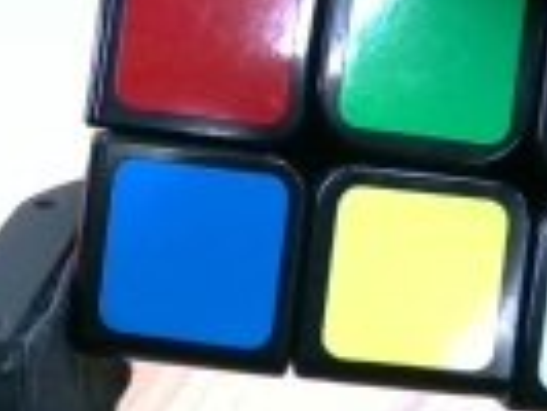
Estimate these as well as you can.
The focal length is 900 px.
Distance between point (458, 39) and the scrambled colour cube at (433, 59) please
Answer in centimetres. 0.3
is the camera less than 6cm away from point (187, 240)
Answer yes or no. no
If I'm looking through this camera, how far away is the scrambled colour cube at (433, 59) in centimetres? 8.2
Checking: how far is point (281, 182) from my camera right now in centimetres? 8.1
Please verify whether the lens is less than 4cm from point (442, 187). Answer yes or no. no
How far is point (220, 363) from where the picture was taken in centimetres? 8.3
